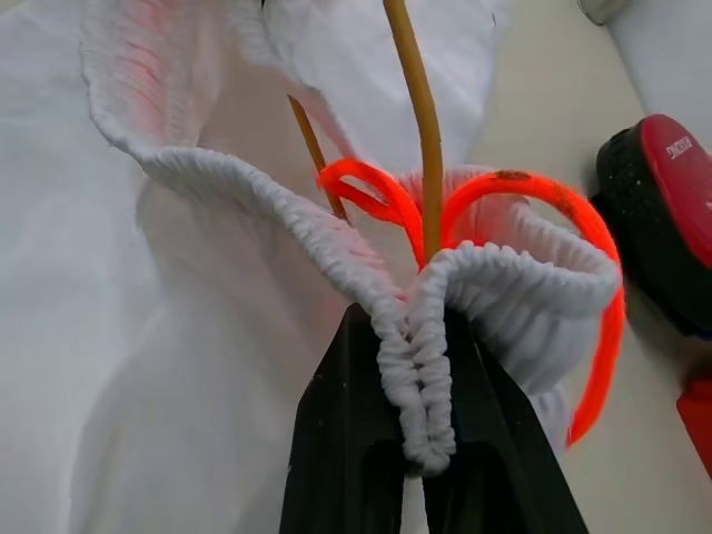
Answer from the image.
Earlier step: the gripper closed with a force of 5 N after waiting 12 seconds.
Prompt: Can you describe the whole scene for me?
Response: A black gripper is pinching the gathered, elastic-looking edge of a white cloth item. A bright orange cord and a thin brownish-yellow cord or rod can be seen by the cloth. On the right, a red and black object sits on a pale surface, with part of another red object below it.

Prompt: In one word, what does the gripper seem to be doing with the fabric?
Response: Gripping

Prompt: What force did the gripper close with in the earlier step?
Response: 5 N

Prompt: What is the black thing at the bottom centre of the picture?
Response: The gripper's jaws

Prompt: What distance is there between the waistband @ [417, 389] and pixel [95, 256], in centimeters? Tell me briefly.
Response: Best guess: 16.9 cm.

